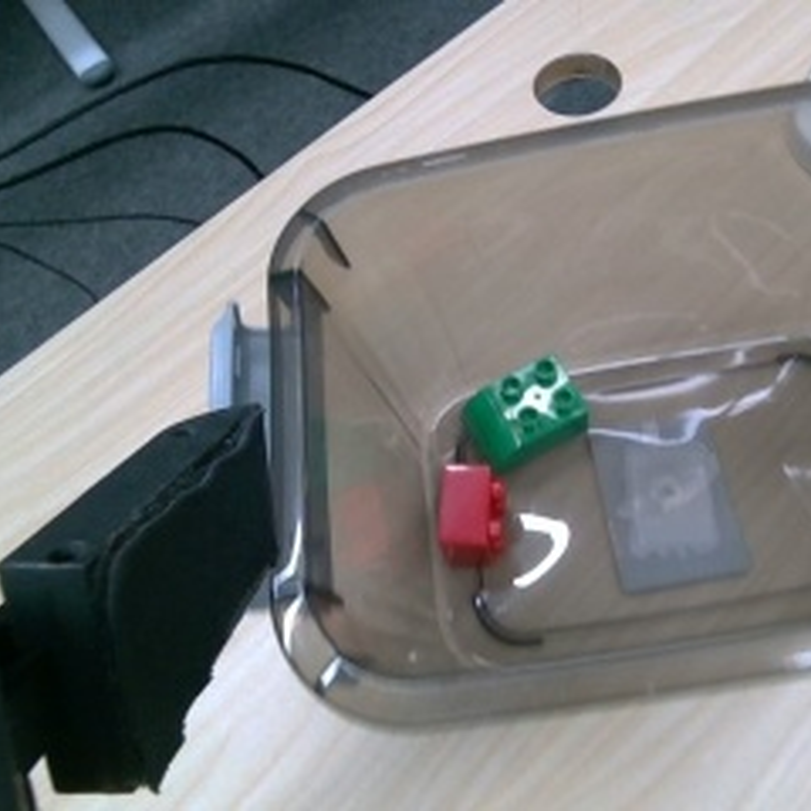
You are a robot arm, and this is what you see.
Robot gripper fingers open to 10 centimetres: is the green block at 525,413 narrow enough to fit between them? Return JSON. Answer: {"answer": true}
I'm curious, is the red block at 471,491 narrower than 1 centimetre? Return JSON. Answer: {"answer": false}
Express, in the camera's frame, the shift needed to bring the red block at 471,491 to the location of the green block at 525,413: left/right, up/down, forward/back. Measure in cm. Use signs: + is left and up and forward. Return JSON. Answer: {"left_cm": -2.1, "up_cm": 3.0, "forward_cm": 2.1}
